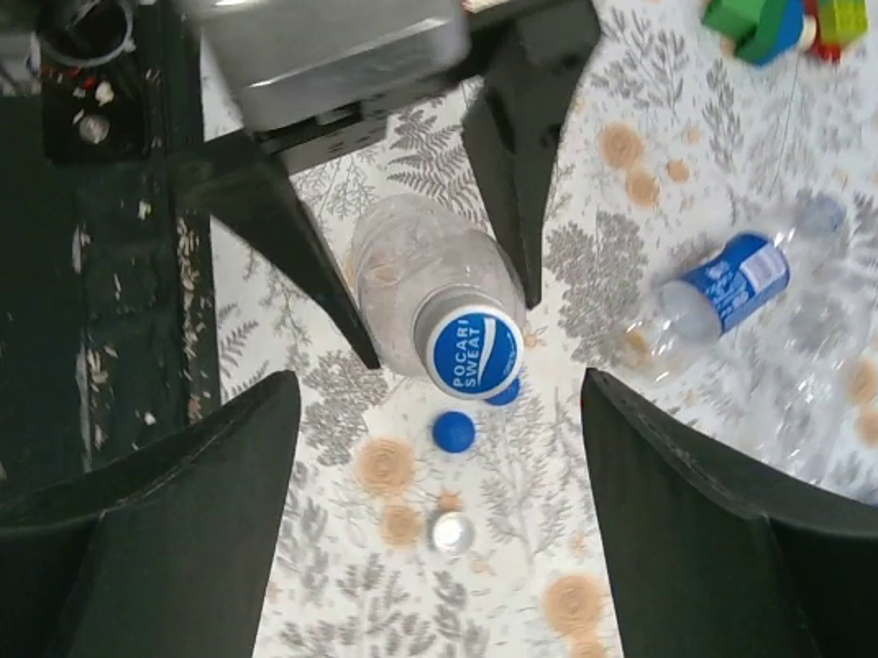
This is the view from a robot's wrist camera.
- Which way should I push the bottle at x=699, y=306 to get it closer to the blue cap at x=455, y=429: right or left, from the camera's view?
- Left.
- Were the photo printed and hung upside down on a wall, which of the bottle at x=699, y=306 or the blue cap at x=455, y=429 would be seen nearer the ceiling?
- The blue cap.
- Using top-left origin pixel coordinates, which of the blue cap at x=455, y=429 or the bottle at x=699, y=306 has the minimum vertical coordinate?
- The bottle.
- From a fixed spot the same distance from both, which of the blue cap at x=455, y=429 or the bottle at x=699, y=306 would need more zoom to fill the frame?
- The blue cap.
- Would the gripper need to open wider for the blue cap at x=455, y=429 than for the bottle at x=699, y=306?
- No.
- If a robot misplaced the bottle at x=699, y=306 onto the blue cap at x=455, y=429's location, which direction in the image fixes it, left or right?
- Right.
